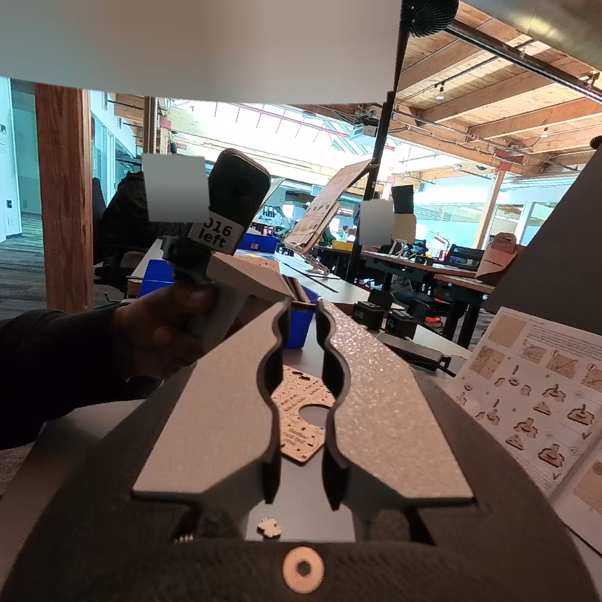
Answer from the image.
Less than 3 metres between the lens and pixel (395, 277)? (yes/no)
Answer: No
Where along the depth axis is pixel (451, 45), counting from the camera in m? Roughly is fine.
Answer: Around 4.7 metres
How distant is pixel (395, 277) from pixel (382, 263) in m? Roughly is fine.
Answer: Around 0.7 metres
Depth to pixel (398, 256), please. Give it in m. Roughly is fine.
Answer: Around 3.2 metres
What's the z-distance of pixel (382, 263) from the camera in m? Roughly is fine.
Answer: Around 3.3 metres
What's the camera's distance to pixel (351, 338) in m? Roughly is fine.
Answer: Around 0.1 metres
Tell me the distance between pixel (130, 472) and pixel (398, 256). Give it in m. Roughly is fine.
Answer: Around 3.3 metres
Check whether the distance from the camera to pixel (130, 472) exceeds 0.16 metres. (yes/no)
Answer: No
